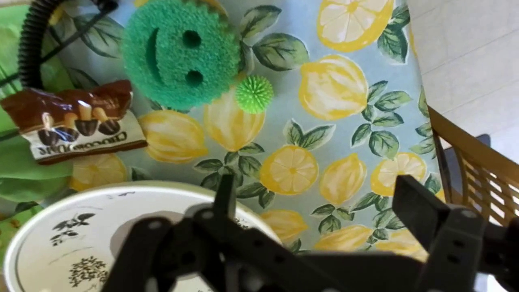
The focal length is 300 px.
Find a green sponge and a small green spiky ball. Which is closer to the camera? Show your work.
Green sponge: pixel (178, 56), depth ≈ 25.1 cm
Small green spiky ball: pixel (254, 94), depth ≈ 28.4 cm
Depths: 25.1 < 28.4
Closer to the camera: green sponge
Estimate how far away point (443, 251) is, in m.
0.09
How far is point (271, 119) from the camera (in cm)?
33.4
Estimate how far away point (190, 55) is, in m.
0.25
